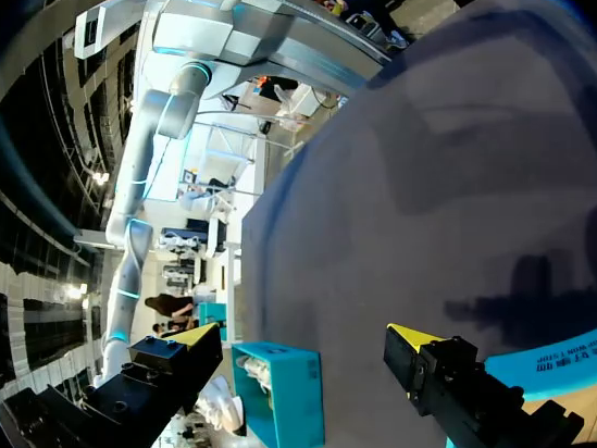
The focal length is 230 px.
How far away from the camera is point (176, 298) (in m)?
3.551

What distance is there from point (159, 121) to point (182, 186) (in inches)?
147.51

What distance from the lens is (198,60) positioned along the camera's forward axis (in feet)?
1.905

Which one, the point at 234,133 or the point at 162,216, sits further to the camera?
the point at 162,216

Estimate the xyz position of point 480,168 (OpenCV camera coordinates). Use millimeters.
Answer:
(274, -92, 262)

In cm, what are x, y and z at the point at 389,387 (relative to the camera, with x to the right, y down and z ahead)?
(16.9, 30.0, 32.1)

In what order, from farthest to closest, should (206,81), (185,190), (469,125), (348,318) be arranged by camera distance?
(185,190) → (206,81) → (348,318) → (469,125)

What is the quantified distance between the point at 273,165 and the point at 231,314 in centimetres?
219.5

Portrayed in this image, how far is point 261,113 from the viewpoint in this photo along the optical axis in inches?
118.39

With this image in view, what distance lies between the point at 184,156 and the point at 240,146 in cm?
173.8

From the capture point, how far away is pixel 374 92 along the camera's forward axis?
0.486 m

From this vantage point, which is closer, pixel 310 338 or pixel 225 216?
pixel 310 338

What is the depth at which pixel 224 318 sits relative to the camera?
4.937ft

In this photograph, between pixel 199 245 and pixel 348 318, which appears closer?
pixel 348 318

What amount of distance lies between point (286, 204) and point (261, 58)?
0.557m

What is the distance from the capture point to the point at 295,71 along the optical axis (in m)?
0.792

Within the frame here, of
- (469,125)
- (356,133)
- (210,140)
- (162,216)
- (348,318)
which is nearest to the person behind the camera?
(469,125)

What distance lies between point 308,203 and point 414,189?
0.355m

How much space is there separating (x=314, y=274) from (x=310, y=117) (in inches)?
89.17

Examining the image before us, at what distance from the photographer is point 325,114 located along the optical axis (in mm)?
2153

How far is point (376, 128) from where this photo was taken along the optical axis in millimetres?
470

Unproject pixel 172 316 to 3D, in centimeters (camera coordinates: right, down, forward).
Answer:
(-228.2, 162.1, 343.5)

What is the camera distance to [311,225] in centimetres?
64.6
